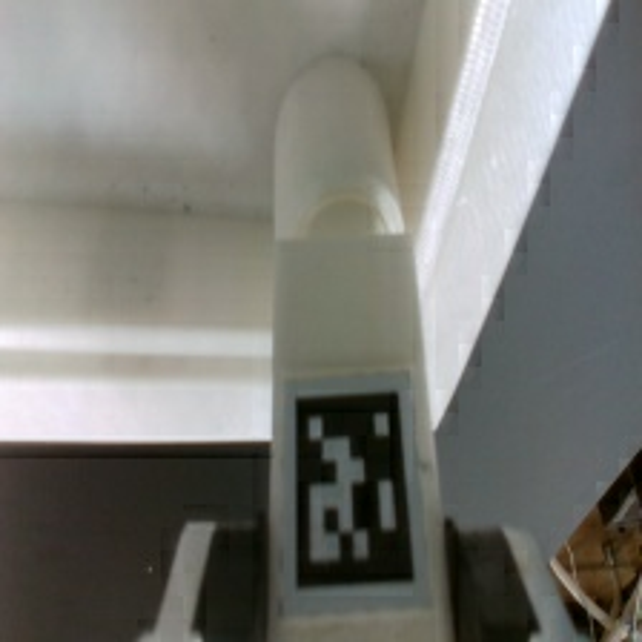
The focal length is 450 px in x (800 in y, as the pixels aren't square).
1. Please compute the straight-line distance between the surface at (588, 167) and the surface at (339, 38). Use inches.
approx. 3.5in
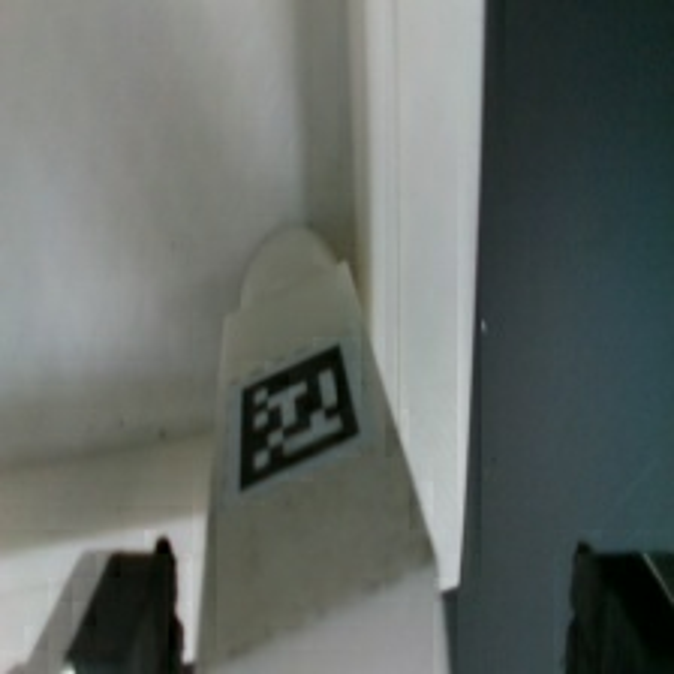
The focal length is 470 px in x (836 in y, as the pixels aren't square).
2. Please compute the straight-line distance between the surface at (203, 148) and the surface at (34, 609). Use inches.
approx. 3.2in
